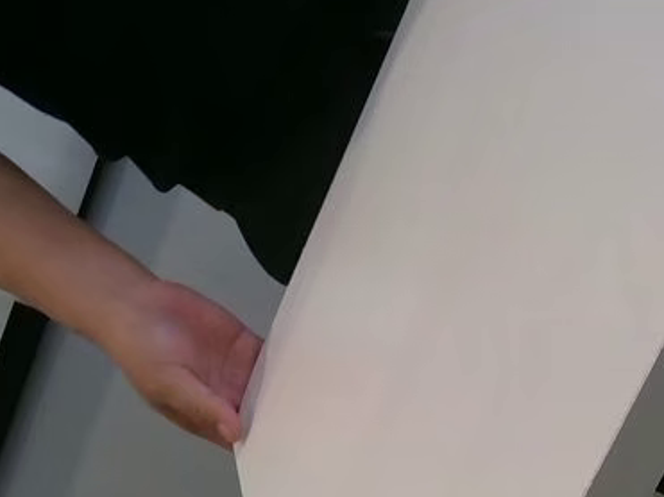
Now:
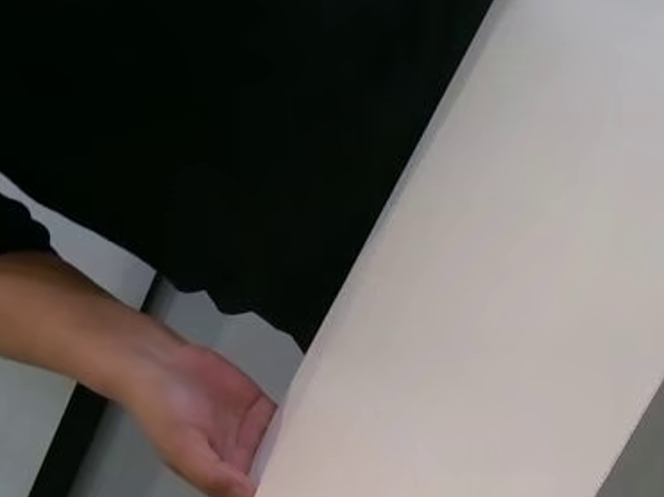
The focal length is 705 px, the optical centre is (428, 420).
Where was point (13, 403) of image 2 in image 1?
out of view
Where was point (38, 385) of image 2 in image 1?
out of view
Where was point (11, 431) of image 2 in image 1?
out of view
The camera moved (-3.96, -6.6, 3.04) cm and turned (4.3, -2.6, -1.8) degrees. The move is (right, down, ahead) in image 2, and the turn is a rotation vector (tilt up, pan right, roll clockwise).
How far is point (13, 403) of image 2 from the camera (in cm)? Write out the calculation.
Same point in image 1: out of view, so can't triangulate
Estimated depth ≈ 112.5 cm
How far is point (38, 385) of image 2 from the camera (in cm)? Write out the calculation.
Same point in image 1: out of view, so can't triangulate
Estimated depth ≈ 113.1 cm
